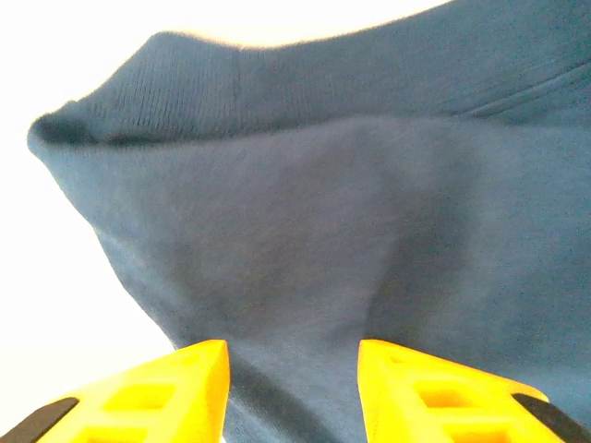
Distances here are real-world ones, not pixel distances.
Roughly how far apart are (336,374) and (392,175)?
5.6cm

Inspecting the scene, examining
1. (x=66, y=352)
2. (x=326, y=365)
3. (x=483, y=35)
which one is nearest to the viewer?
(x=483, y=35)

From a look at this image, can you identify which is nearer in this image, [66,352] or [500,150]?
[500,150]

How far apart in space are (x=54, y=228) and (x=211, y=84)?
0.234ft

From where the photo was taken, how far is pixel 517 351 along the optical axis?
0.312 feet

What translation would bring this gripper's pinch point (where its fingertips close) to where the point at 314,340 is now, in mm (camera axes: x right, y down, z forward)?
(5, -5, 0)

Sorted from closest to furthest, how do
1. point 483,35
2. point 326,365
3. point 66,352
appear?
1. point 483,35
2. point 326,365
3. point 66,352

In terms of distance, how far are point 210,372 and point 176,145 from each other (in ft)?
0.17

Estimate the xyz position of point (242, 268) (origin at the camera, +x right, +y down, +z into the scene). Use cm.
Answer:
(-1.2, 1.1, 8.8)

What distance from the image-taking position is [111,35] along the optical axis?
9.2 cm

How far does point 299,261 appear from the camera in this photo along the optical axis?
0.09 metres

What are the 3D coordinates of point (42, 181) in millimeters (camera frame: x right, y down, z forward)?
(-76, -13, 110)

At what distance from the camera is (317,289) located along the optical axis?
89mm

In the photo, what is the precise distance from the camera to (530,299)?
0.09m

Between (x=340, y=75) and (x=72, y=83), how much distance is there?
73 mm

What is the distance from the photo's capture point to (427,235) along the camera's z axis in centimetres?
8.5

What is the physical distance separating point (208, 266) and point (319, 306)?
1.15 inches

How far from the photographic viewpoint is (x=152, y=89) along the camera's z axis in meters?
0.09

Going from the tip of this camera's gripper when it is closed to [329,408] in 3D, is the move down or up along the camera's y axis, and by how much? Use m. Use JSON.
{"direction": "down", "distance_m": 0.019}

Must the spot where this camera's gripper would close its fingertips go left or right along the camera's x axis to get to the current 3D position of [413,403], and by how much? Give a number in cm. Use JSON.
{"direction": "right", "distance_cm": 2.0}

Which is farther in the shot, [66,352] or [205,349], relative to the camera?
[66,352]

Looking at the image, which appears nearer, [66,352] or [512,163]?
[512,163]

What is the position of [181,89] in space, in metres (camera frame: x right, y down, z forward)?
(-0.026, -0.032, 0.088)

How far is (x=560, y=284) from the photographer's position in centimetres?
8.9

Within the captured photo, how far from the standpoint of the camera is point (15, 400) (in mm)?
143

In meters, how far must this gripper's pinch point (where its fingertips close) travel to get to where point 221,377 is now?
0.02
